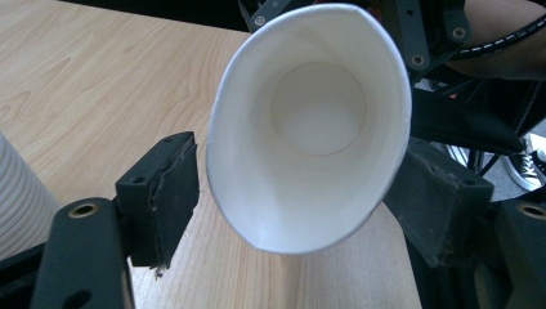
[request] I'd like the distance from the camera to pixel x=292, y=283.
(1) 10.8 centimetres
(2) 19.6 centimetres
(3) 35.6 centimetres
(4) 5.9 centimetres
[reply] 2
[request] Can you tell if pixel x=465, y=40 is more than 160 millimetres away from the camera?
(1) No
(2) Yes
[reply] 1
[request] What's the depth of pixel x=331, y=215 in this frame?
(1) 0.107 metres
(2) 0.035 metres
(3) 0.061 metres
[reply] 1
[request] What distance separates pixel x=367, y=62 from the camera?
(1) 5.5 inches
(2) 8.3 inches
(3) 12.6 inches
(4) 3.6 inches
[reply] 4
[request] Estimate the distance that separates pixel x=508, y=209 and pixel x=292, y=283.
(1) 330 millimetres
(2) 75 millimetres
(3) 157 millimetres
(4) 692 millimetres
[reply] 3
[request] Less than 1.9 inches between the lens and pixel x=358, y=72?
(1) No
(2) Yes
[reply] 1
